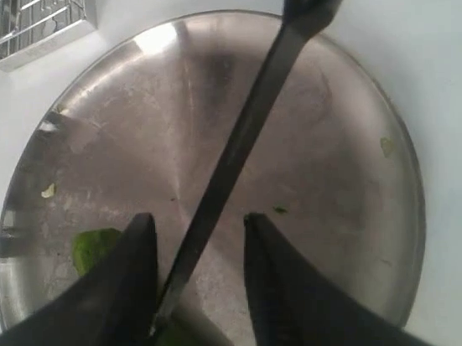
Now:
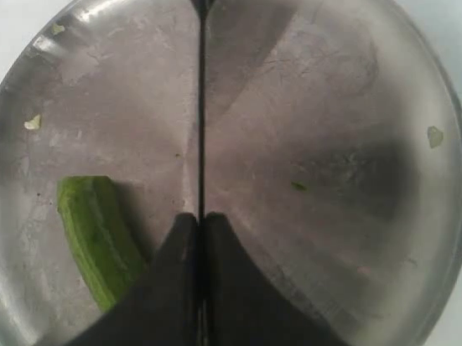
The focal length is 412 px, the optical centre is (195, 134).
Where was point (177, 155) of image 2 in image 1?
[172, 199]
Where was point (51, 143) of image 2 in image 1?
[65, 207]
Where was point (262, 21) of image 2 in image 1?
[230, 72]
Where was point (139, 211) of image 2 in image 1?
hidden
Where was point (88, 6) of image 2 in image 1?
[85, 84]
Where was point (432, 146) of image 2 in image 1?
[386, 155]
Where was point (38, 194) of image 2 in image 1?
[58, 254]
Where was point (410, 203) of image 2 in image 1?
[376, 209]
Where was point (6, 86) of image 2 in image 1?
[22, 165]
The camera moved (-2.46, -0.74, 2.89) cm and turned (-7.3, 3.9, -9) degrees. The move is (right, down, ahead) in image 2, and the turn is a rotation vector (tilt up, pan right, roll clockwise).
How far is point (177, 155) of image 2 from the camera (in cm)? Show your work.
Match in image 1: (172, 199)
Lens distortion: small
Corrected for the turn = (172, 199) rotated by (7.3, -3.9, 9) degrees = (138, 140)
Shift in x = 138 - 177 = -39 px
Pixels from centre = 138 - 195 = -57 px
Depth = (focal length * move right - pixels from centre * move ahead) / shift = (412 * (-2.46) - (-57) * 2.89) / (-39) = (-1013.52 - (-164.73)) / (-39) = -848.79 / (-39) = 21.8 cm
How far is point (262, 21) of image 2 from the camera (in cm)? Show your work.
Match in image 1: (230, 72)
Lens distortion: small
Corrected for the turn = (230, 72) rotated by (7.3, -3.9, 9) degrees = (216, 22)
Shift in x = 216 - 262 = -46 px
Pixels from centre = 216 - 195 = 21 px
Depth = (focal length * move right - pixels from centre * move ahead) / shift = (412 * (-2.46) - 21 * 2.89) / (-46) = (-1013.52 - 60.69) / (-46) = -1074.21 / (-46) = 23.4 cm
